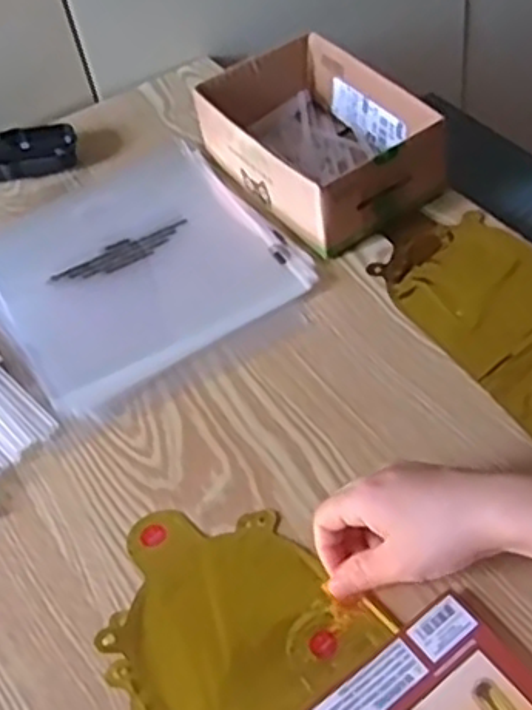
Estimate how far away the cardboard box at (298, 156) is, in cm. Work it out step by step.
Edge pixels: (235, 64), (410, 211)
True size ≈ 18.8 cm
Size in the image = √((410 − 235)² + (211 − 64)²) = 229 px
Focal length ≈ 890 px
Distance from the camera = focal length × true size ÷ size in the image = 890 × 18.8 ÷ 229 = 73.1 cm
